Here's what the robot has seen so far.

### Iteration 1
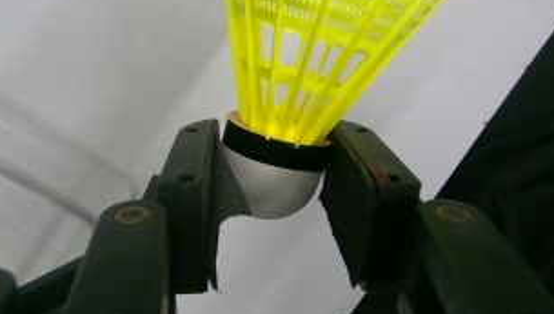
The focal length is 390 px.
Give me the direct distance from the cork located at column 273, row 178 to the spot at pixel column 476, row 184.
Straight-line distance, the cork located at column 273, row 178 to the spot at pixel column 476, row 184: 0.262 m.
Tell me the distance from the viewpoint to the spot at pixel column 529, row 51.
The distance from the camera to the spot at pixel column 529, row 51 is 0.221 m.
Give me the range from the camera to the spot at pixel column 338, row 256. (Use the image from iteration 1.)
The spot at pixel column 338, row 256 lies at roughly 0.209 m from the camera.

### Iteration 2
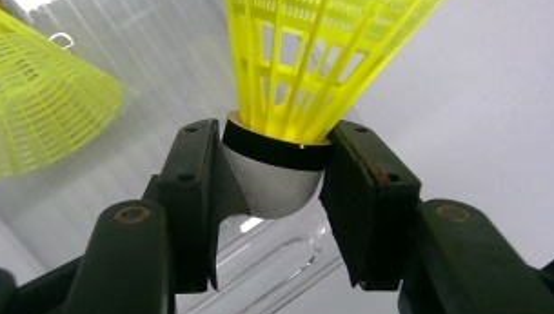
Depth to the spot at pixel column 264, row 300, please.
The depth at the spot at pixel column 264, row 300 is 0.217 m.
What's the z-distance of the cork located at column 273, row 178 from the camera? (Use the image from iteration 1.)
Looking through the camera, the cork located at column 273, row 178 is about 0.094 m away.

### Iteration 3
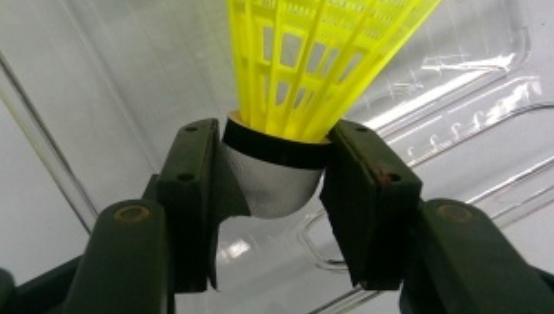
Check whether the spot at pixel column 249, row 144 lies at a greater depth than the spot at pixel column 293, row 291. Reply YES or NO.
NO

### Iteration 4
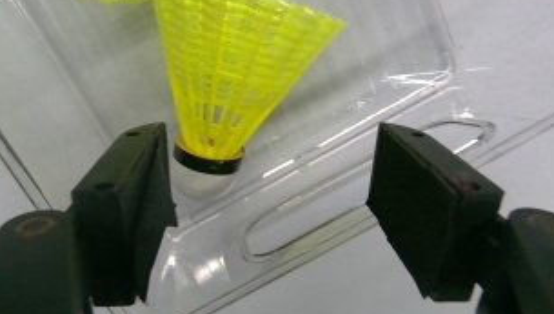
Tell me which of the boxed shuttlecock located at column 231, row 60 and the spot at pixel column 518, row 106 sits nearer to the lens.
Of the two, the boxed shuttlecock located at column 231, row 60 and the spot at pixel column 518, row 106, the one nearest the camera is the boxed shuttlecock located at column 231, row 60.
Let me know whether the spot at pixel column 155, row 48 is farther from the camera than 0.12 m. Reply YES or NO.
YES
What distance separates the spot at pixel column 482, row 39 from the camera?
From the lens, the spot at pixel column 482, row 39 is about 0.186 m away.

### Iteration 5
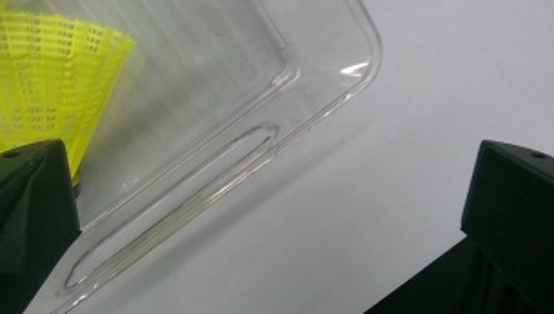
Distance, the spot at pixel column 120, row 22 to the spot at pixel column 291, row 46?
Going straight from the spot at pixel column 120, row 22 to the spot at pixel column 291, row 46 covers 0.074 m.
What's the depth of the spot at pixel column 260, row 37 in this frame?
The spot at pixel column 260, row 37 appears at a camera distance of 0.177 m.
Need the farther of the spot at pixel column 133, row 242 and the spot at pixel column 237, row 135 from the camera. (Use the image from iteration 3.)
Of the spot at pixel column 133, row 242 and the spot at pixel column 237, row 135, the one farther from the camera is the spot at pixel column 237, row 135.
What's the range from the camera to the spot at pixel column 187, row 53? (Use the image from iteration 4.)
The depth of the spot at pixel column 187, row 53 is 0.123 m.
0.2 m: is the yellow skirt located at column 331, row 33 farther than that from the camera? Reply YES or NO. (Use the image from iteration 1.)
NO
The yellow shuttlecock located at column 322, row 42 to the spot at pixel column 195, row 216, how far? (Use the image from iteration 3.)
distance from the yellow shuttlecock located at column 322, row 42 to the spot at pixel column 195, row 216 is roughly 0.045 m
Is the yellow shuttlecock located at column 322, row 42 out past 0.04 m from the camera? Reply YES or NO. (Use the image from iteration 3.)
YES
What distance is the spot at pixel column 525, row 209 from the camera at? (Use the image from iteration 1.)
The depth of the spot at pixel column 525, row 209 is 0.298 m.
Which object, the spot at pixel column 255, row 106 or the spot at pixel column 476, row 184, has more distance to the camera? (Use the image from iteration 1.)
Measured from the camera, the farther of the spot at pixel column 255, row 106 and the spot at pixel column 476, row 184 is the spot at pixel column 476, row 184.
